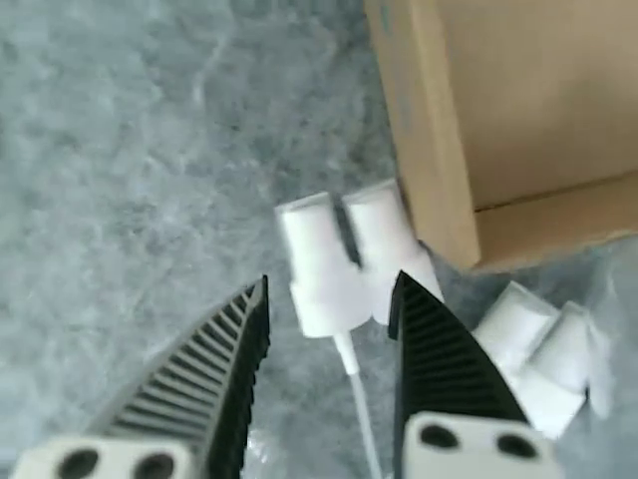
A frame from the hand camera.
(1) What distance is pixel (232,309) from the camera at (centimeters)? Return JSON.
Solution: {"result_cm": 11.8}
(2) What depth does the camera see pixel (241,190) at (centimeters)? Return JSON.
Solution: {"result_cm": 15.2}
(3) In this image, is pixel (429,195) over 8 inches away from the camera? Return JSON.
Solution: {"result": false}
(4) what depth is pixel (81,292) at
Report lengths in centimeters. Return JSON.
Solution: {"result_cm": 16.1}
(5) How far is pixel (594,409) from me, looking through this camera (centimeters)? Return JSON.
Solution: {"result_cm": 16.0}
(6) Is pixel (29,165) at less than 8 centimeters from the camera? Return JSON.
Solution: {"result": false}
